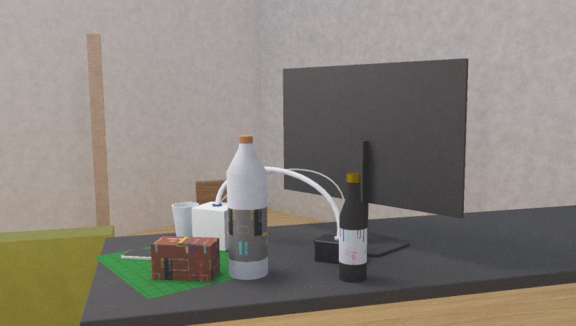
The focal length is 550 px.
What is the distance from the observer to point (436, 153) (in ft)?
4.204

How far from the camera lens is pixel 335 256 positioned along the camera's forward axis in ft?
4.251

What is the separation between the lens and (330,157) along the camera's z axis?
4.975ft

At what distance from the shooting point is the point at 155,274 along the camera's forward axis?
1.199 m

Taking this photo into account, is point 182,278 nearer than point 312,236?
Yes

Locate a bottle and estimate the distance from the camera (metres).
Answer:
(247,213), 1.175 metres

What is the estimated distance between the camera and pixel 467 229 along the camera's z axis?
1612 mm

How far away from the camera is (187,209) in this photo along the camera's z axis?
1.498 metres

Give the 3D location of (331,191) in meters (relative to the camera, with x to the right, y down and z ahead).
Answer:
(0.122, 0.079, 1.525)

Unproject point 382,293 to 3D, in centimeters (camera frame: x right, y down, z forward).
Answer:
(19.3, 26.7, 112.2)

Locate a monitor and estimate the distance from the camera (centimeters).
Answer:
(380, 135), 138.9 centimeters

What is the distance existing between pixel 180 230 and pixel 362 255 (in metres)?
0.573

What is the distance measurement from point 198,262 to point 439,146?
0.610 meters

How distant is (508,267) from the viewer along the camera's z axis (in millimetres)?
1259

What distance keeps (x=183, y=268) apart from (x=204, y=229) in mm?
248

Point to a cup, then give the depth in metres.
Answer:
(183, 218), 1.502 metres

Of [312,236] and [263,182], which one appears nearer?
[263,182]

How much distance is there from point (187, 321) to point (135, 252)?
412mm

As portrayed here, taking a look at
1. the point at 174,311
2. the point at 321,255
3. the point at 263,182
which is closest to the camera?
the point at 174,311

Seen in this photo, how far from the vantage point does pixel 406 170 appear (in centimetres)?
134.4

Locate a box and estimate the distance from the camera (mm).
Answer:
(185, 258), 1185 mm
